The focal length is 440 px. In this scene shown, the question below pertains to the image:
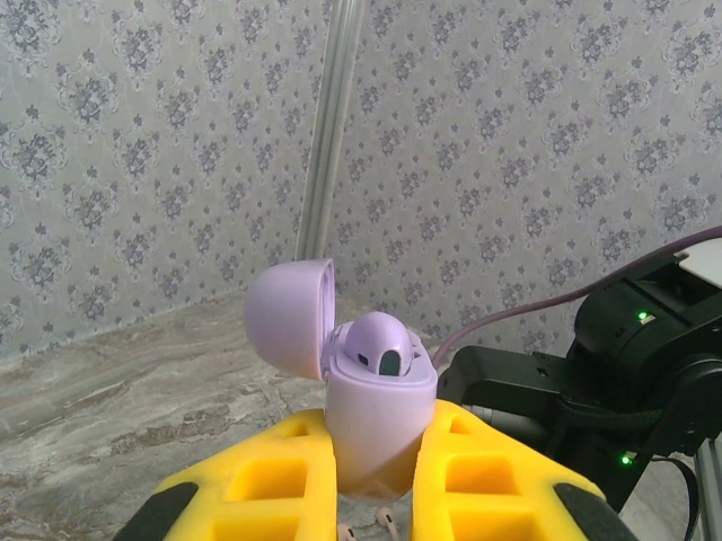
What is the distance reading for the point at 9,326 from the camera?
0.514 m

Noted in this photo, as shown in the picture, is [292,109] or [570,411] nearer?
[570,411]

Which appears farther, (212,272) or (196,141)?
(212,272)

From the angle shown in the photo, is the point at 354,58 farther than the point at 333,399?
Yes

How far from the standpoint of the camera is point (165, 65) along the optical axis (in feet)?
1.862

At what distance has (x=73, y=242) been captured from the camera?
1.784 ft

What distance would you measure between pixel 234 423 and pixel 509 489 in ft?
1.534

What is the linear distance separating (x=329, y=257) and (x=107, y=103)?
1.653ft

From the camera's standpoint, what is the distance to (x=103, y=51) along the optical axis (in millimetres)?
502

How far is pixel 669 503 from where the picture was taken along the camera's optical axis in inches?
19.41

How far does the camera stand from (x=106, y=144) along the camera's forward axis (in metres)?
0.539

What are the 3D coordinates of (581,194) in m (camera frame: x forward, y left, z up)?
(0.658, -0.321, 0.115)

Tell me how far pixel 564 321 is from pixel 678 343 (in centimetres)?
52.5

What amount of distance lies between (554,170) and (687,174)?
0.554 ft

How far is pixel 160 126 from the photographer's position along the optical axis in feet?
1.935

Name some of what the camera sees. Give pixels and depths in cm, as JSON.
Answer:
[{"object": "charging case", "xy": [372, 384], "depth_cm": 7.4}]

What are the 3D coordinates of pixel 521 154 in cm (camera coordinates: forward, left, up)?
(69.3, -24.4, 18.3)

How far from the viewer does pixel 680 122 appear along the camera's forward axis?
0.580 metres
